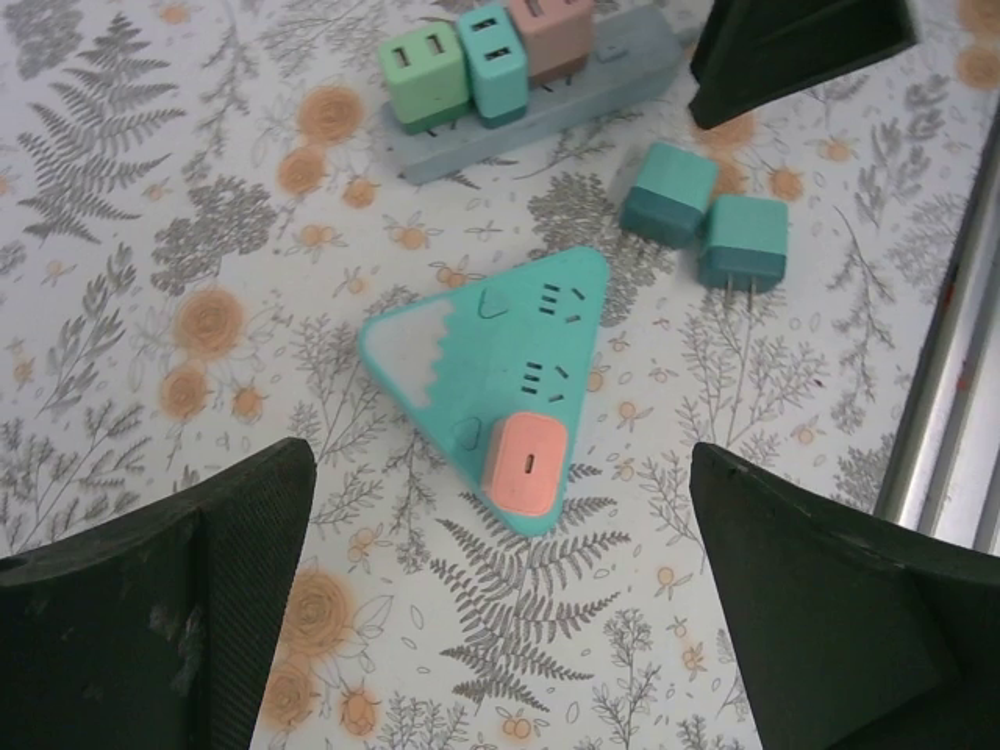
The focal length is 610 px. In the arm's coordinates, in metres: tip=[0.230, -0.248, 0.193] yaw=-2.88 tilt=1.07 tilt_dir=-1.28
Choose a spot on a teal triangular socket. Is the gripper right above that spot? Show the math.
Teal triangular socket: pixel (497, 347)
Spot straight below the gripper: (514, 473)
Offset right in the image ≈ -0.010 m
Offset up in the image ≈ 0.064 m
Image right, in the arm's axes = (cos(yaw), sin(yaw)) = (cos(-2.88), sin(-2.88)) = (-0.966, -0.259)
Image up, in the arm's axes = (-sin(yaw), cos(yaw)) = (0.259, -0.966)
Move = offset right × image right + offset up × image up = -0.010 × (-0.966, -0.259) + 0.064 × (0.259, -0.966) = (0.026, -0.059) m
New position = tip + move = (0.230, -0.248) + (0.026, -0.059) = (0.256, -0.307) m
Distance to move = √(0.026² + (-0.059)²) = 0.064 m
Lined up (within 0.02 m)? 0.064 ≥ 0.02, so no
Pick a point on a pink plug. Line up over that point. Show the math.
Pink plug: pixel (528, 444)
Spot straight below the gripper: (514, 473)
Offset right in the image ≈ 0.005 m
Offset up in the image ≈ 0.012 m
Image right, in the arm's axes = (cos(yaw), sin(yaw)) = (cos(-2.88), sin(-2.88)) = (-0.966, -0.259)
Image up, in the arm's axes = (-sin(yaw), cos(yaw)) = (0.259, -0.966)
Move = offset right × image right + offset up × image up = 0.005 × (-0.966, -0.259) + 0.012 × (0.259, -0.966) = (-0.002, -0.013) m
New position = tip + move = (0.230, -0.248) + (-0.002, -0.013) = (0.228, -0.261) m
Distance to move = √((-0.002)² + (-0.013)²) = 0.013 m
Lined up before moving (within 0.02 m)? 0.013 < 0.02, so yes
